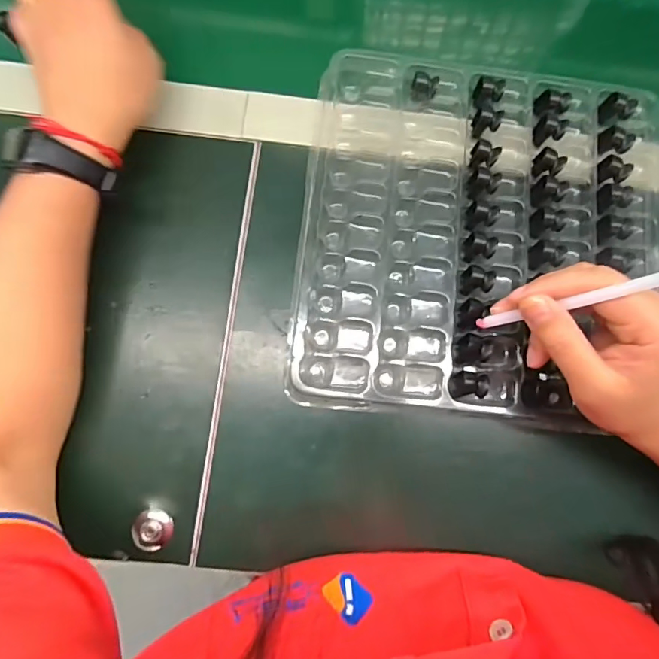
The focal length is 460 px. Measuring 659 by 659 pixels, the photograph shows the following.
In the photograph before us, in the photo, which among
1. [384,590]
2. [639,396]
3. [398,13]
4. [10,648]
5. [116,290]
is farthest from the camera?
[398,13]

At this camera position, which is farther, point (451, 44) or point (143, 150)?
point (451, 44)

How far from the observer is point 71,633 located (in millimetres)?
206

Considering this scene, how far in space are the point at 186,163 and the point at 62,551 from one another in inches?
10.25

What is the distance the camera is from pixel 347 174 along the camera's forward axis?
330 millimetres

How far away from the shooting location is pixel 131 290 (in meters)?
0.340

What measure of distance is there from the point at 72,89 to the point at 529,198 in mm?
316

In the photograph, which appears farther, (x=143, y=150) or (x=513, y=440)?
(x=143, y=150)

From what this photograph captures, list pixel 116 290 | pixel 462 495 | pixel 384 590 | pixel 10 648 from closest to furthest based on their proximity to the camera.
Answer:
pixel 10 648 → pixel 384 590 → pixel 462 495 → pixel 116 290

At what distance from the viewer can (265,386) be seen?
1.070 feet

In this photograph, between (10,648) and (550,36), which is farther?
(550,36)

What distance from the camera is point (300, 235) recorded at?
33.4cm

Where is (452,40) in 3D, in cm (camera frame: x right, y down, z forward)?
(15.1, -35.3, 53.6)

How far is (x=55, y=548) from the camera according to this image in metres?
0.239

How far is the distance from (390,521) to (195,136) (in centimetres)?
31.0

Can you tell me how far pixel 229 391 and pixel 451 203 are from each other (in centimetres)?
20.5

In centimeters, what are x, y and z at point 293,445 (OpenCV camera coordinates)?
(-2.3, 7.9, 32.0)

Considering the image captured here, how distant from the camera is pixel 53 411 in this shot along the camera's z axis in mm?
301

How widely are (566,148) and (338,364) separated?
0.792ft

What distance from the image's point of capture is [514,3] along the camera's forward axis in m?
0.475

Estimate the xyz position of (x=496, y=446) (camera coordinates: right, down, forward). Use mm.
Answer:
(117, 81, 311)

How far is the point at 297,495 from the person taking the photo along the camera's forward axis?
0.314 m

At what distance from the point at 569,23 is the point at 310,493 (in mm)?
599
